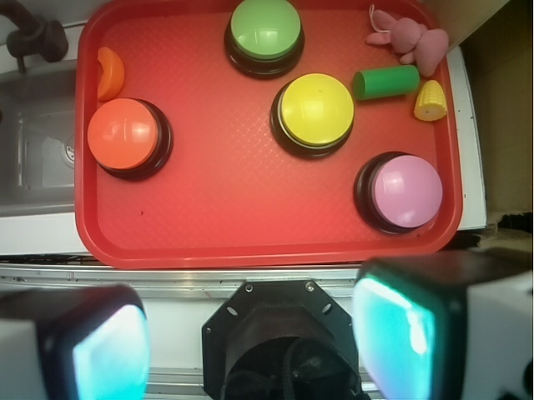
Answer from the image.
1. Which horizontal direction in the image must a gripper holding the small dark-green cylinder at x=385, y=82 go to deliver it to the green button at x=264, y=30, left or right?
left
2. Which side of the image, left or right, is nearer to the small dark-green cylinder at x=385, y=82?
right
